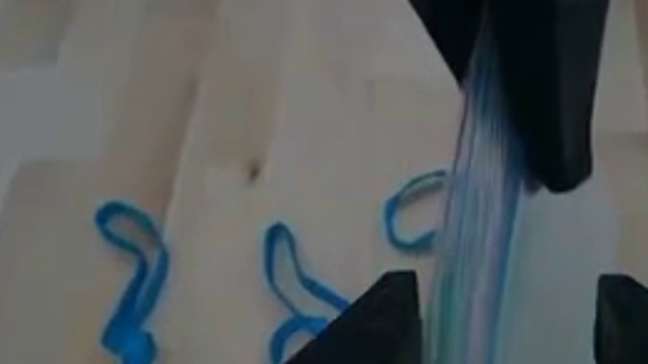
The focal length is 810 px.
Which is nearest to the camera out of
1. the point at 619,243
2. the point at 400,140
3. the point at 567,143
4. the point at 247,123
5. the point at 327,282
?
the point at 567,143

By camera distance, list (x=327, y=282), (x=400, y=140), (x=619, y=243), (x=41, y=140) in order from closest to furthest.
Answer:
(x=619, y=243), (x=327, y=282), (x=400, y=140), (x=41, y=140)

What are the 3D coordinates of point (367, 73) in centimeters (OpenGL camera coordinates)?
(2.2, 5.3, -39.4)

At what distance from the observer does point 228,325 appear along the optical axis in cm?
33.9

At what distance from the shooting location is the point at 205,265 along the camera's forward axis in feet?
1.17

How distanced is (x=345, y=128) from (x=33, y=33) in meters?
0.20

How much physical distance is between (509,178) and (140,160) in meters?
0.28

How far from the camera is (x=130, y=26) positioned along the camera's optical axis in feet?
1.49

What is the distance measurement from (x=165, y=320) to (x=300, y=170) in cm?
8.7

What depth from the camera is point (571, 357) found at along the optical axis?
0.29m

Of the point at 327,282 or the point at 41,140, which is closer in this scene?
the point at 327,282

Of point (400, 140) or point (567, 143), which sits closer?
point (567, 143)

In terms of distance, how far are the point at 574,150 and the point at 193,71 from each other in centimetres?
30.7

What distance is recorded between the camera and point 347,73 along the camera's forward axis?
397 millimetres

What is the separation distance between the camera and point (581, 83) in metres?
0.14

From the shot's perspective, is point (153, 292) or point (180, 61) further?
point (180, 61)

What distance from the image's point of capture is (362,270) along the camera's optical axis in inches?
13.26

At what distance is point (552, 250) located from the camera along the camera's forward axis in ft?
1.05

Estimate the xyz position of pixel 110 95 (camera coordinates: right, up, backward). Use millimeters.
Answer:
(-107, 44, -427)

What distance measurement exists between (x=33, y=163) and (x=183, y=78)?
83mm

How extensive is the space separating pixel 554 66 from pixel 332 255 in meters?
0.22

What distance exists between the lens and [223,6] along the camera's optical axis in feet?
1.46

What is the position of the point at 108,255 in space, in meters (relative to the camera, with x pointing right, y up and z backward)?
(-0.094, -0.032, -0.374)
